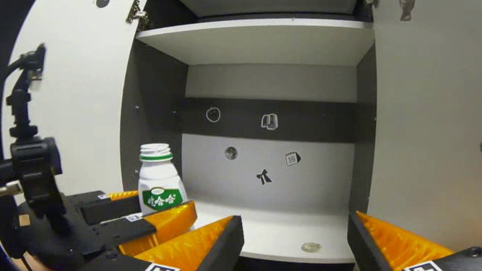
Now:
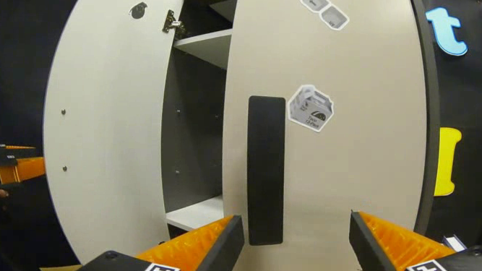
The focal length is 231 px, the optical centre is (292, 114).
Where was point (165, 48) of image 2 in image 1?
[126, 39]
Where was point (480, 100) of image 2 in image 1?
hidden
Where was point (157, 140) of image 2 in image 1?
[117, 139]
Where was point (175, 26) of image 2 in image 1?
[139, 16]
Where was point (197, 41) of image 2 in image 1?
[162, 34]
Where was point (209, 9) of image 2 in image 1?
[175, 0]
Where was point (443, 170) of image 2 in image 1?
hidden
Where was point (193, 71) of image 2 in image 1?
[152, 64]
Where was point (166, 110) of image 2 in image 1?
[125, 106]
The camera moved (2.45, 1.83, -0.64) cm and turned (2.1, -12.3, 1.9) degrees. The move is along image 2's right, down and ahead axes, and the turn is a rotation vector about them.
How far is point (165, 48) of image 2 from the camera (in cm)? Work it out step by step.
In image 1: (126, 39)
Lens distortion: too large to triangulate
Depth ≈ 43.8 cm
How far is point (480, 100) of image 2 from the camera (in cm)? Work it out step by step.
In image 1: hidden, so can't triangulate
Depth ≈ 75.0 cm
